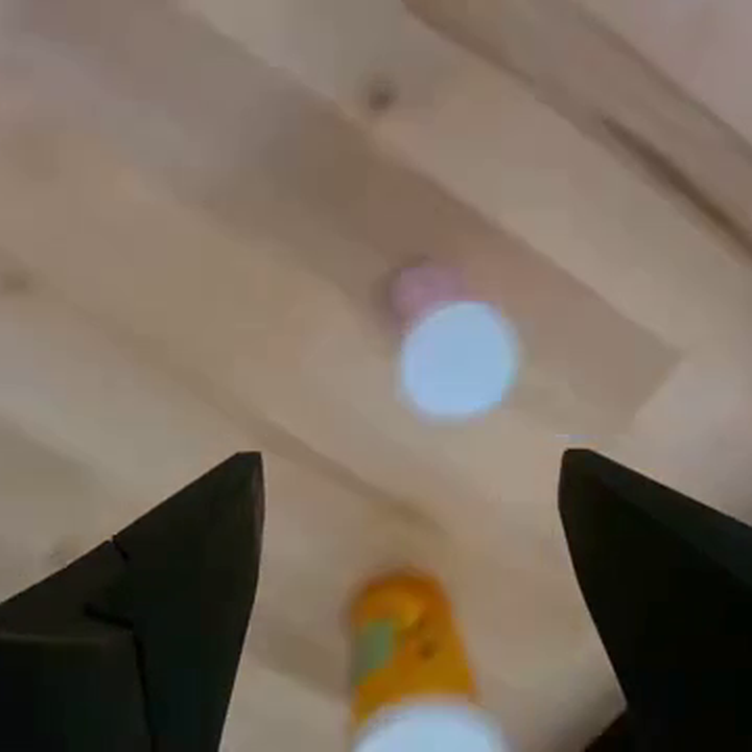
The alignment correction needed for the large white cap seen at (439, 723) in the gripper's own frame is 8 millimeters right and 93 millimeters down.
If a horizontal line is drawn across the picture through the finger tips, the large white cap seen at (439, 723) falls below it.
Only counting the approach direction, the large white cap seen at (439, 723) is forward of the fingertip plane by 38 millimeters.
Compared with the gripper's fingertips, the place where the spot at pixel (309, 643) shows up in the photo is lower.
